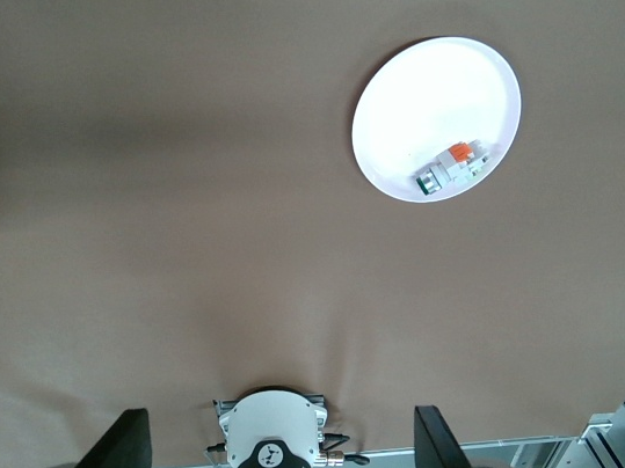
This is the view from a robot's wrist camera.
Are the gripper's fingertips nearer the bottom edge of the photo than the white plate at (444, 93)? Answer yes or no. yes
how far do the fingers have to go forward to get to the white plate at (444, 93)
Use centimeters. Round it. 34 centimeters
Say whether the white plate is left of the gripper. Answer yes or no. no
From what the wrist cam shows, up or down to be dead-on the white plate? up
